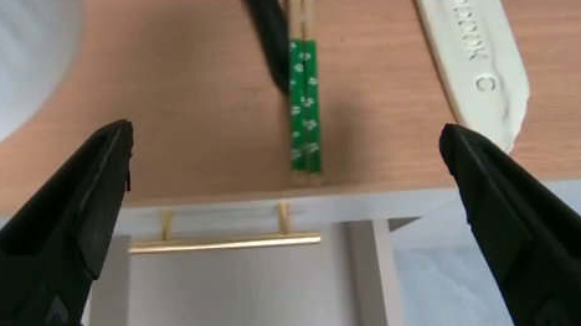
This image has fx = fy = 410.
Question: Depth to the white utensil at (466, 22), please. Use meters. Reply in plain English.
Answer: I'd say 0.261 metres.

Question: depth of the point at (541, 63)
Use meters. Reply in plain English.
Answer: I'd estimate 0.269 metres.

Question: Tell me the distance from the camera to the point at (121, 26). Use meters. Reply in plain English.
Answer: Estimated at 0.251 metres.

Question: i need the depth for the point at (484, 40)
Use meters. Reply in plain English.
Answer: I'd say 0.259 metres.

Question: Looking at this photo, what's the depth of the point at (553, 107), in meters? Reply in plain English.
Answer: Estimated at 0.258 metres.

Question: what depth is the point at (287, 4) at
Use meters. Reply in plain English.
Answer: Roughly 0.264 metres from the viewpoint.

